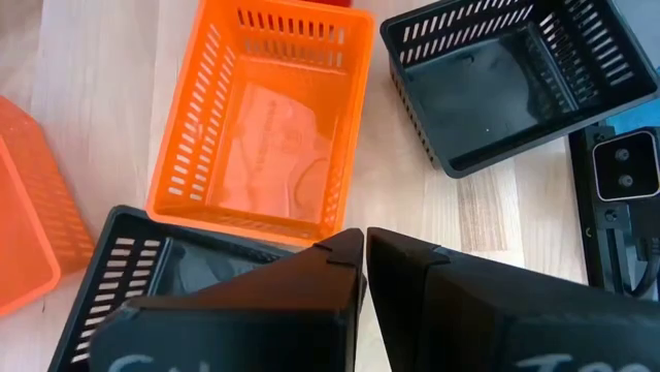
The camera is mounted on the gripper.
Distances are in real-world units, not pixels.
How far is the spot at pixel (25, 129) to the spot at pixel (122, 268)? -> 128 mm.
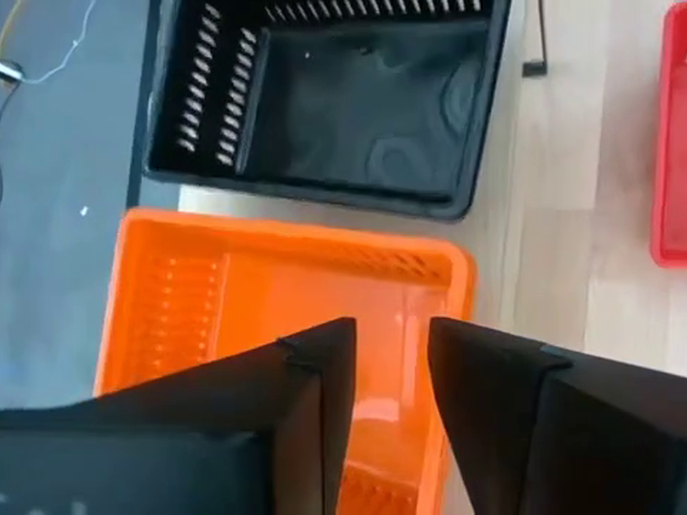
How far is the spot at pixel (80, 103) to the spot at pixel (115, 172)? -> 364 mm.
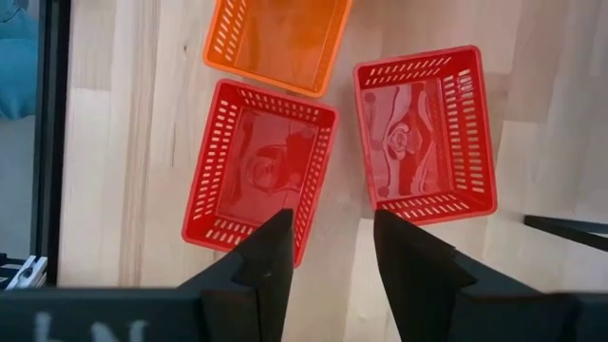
How far is the spot at pixel (578, 101) to the spot at pixel (383, 86)? -> 214 mm.
